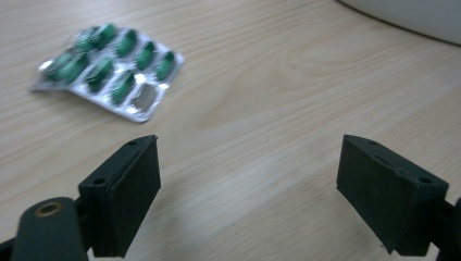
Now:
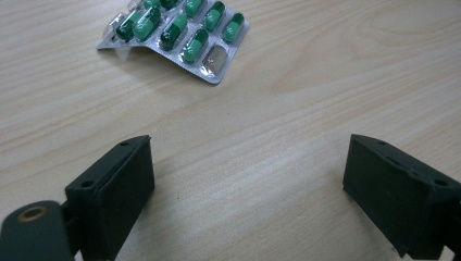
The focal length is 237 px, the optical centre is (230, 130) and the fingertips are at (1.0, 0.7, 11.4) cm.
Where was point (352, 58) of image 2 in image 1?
[279, 89]
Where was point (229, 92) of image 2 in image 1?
[157, 130]
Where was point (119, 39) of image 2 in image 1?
[48, 81]
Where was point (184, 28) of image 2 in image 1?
[110, 70]
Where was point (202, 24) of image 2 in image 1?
[134, 62]
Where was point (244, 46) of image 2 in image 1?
[177, 81]
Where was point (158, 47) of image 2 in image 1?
[83, 89]
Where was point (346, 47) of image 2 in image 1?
[274, 79]
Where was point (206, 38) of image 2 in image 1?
[133, 78]
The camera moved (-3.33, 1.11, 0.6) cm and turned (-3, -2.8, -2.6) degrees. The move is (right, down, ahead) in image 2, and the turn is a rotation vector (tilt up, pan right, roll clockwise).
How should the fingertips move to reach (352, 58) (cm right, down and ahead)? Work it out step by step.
Same point in image 1: (279, 89)
Lens distortion: small
Without the rotation = (279, 89) rotated by (3, 2.8, 2.6) degrees = (294, 78)
Parallax in x = 294 − 352 = -58 px
Pixels from centre = 294 − 230 = 64 px
Depth = (focal length × move right − pixels from centre × move ahead) ÷ parallax = (237 × (-3.33) − 64 × 0.6) ÷ (-58) = (-789.21 − 38.4) ÷ (-58) = -827.61 ÷ (-58) = 14.3 cm
Right of the camera = (x − centre x) × depth ÷ focal length = (352 − 230) × 14.3 ÷ 237 = 7.4 cm
Down from the camera = (y − centre y) × depth ÷ focal length = (58 − 130) × 14.3 ÷ 237 = -4.3 cm
Offset = (right, down, depth) − fingertips = (7.4, -4.3, 14.3) − (1.0, 0.7, 11.4) = (6.4, -5.0, 2.9) cm
Between the fingers? no
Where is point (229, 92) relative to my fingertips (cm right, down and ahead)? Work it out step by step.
Same point in image 1: (157, 130)
Lens distortion: small
Without the rotation = (157, 130) rotated by (3, 2.8, 2.6) degrees = (170, 115)
Parallax in x = 170 − 229 = -59 px
Pixels from centre = 170 − 230 = -60 px
Depth = (focal length × move right − pixels from centre × move ahead) ÷ parallax = (237 × (-3.33) − (-60) × 0.6) ÷ (-59) = (-789.21 − (-36)) ÷ (-59) = -753.21 ÷ (-59) = 12.8 cm
Right of the camera = (x − centre x) × depth ÷ focal length = (229 − 230) × 12.8 ÷ 237 = -0.1 cm
Down from the camera = (y − centre y) × depth ÷ focal length = (92 − 130) × 12.8 ÷ 237 = -2.1 cm
Offset = (right, down, depth) − fingertips = (-0.1, -2.1, 12.8) − (1.0, 0.7, 11.4) = (-1.1, -2.8, 1.4) cm
Between the fingers? no
